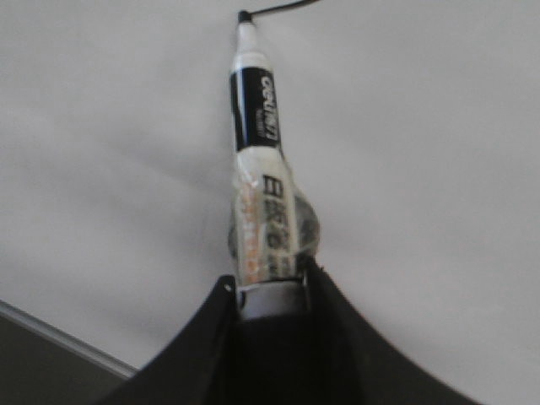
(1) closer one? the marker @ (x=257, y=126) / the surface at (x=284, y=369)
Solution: The surface at (x=284, y=369).
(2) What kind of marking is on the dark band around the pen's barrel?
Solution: Light printed lettering
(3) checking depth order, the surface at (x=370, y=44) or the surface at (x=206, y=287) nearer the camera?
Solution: The surface at (x=370, y=44).
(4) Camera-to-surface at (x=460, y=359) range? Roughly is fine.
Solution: 8 inches.
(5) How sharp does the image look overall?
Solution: Soft and somewhat blurry
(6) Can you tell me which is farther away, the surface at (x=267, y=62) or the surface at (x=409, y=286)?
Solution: The surface at (x=409, y=286).
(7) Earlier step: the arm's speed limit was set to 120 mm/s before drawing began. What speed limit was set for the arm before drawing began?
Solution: The arm's speed limit was set to 120 mm/s.
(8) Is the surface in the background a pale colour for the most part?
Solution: Yes, mostly pale
